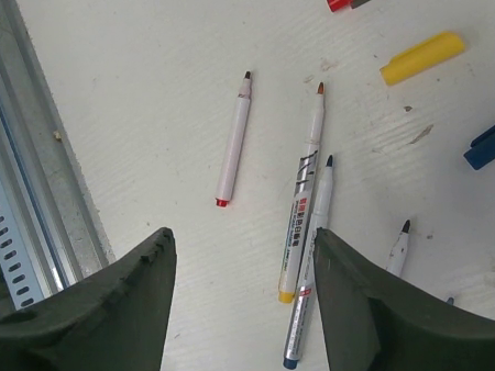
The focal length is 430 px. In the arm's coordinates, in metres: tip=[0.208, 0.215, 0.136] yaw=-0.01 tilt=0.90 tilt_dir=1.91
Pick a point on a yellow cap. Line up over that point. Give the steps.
Yellow cap: pixel (447, 44)
Spot straight below the gripper: (323, 207)
Error right in the picture ≈ 0.065 m
Error up in the picture ≈ 0.089 m
Picture right, in the arm's axes = (cos(yaw), sin(yaw)) = (cos(-0.01), sin(-0.01)) = (1.000, -0.010)
Picture up, in the arm's axes = (-sin(yaw), cos(yaw)) = (0.010, 1.000)
Move = error right · picture right + error up · picture up = 0.065 · (1.000, -0.010) + 0.089 · (0.010, 1.000) = (0.066, 0.088) m
New position = tip + move = (0.208, 0.215) + (0.066, 0.088) = (0.274, 0.303) m
Length of the move = √(0.066² + 0.088²) = 0.110 m
Lined up before moving (within 0.02 m)? 0.110 ≥ 0.02, so no
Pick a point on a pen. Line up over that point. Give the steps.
Pen: pixel (305, 302)
Spot straight below the gripper: (323, 207)
Error right in the picture ≈ -0.011 m
Error up in the picture ≈ -0.060 m
Picture right, in the arm's axes = (cos(yaw), sin(yaw)) = (cos(-0.01), sin(-0.01)) = (1.000, -0.010)
Picture up, in the arm's axes = (-sin(yaw), cos(yaw)) = (0.010, 1.000)
Move = error right · picture right + error up · picture up = -0.011 · (1.000, -0.010) + (-0.060) · (0.010, 1.000) = (-0.012, -0.060) m
New position = tip + move = (0.208, 0.215) + (-0.012, -0.060) = (0.196, 0.155) m
Length of the move = √((-0.012)² + (-0.060)²) = 0.061 m
Lined up before moving (within 0.02 m)? 0.061 ≥ 0.02, so no
